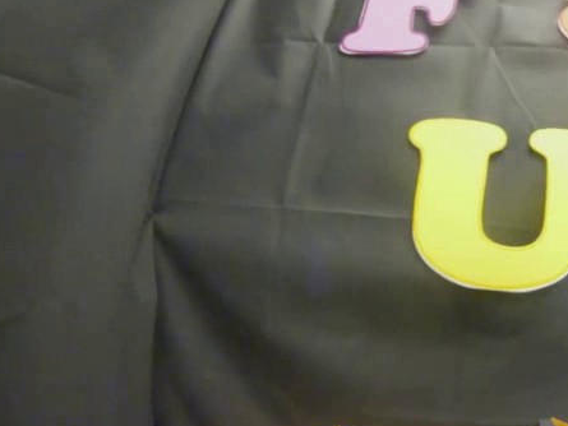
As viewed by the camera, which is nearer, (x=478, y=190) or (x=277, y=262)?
(x=478, y=190)

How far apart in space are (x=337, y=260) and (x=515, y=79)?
20.55 inches

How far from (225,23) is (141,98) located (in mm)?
318

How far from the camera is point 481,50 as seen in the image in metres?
0.692

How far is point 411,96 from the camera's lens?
0.737m

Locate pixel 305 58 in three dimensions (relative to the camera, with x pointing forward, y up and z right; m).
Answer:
(0.836, 0.379, 0.023)

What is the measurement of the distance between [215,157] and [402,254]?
0.440 metres

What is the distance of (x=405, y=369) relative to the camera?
0.652 m

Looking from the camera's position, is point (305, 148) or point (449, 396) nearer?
point (449, 396)

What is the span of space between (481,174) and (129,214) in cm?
65.8

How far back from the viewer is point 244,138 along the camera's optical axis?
32.76 inches

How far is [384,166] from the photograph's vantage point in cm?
72.7

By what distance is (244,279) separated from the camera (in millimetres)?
778

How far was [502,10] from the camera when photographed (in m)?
0.677

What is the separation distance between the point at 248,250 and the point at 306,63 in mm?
456

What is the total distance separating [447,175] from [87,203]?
2.092 ft

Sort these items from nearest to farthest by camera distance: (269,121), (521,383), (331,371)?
(521,383), (331,371), (269,121)

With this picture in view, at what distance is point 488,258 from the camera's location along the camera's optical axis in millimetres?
616

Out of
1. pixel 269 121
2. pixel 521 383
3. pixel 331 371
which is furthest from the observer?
pixel 269 121

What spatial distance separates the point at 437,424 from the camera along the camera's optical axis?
2.023 feet

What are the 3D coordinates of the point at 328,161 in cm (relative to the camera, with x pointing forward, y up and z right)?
(77.0, 11.1, 8.2)

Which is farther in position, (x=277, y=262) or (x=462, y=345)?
(x=277, y=262)

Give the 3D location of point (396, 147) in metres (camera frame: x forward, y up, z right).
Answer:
(0.727, 0.140, 0.202)
